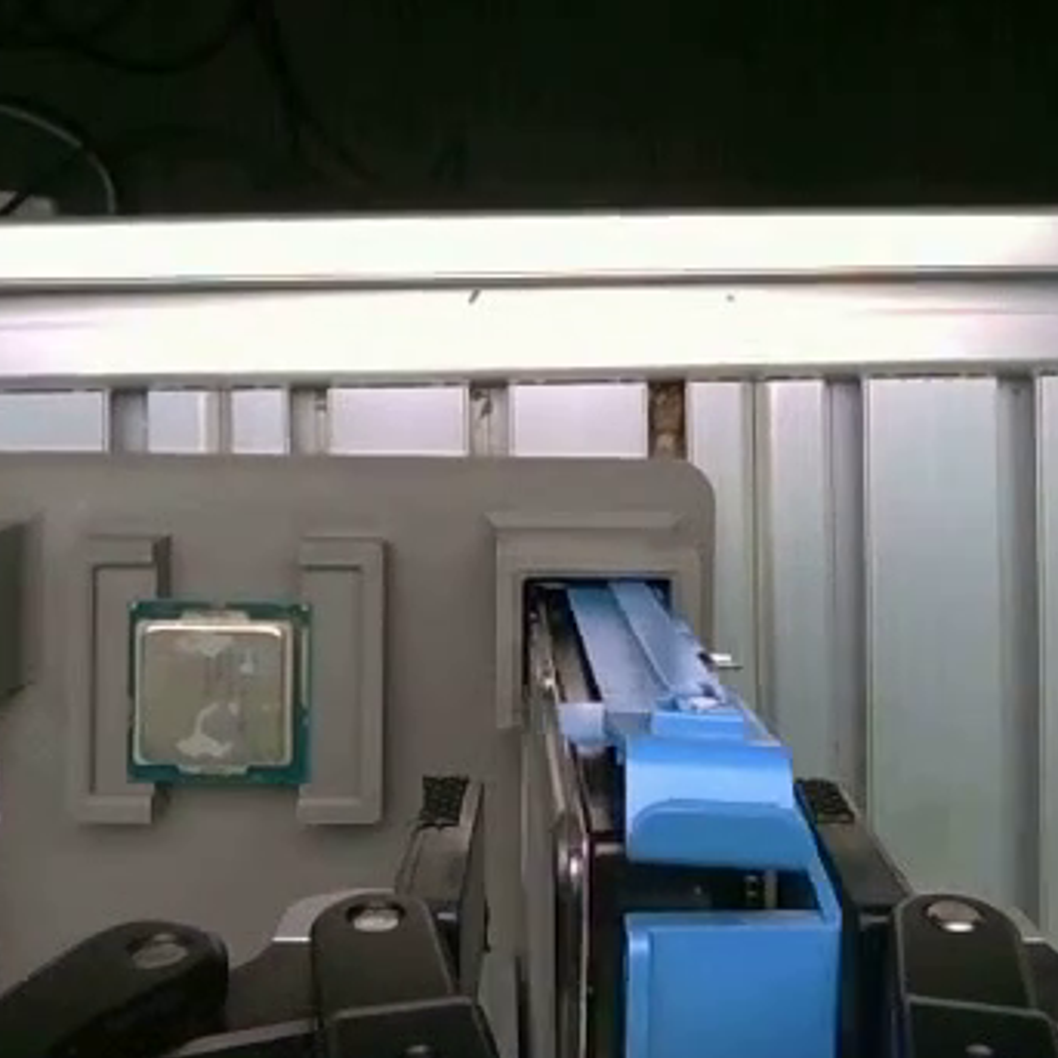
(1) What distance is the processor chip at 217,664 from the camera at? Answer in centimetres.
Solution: 25.0 centimetres
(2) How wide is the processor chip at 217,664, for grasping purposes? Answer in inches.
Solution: 1.3 inches
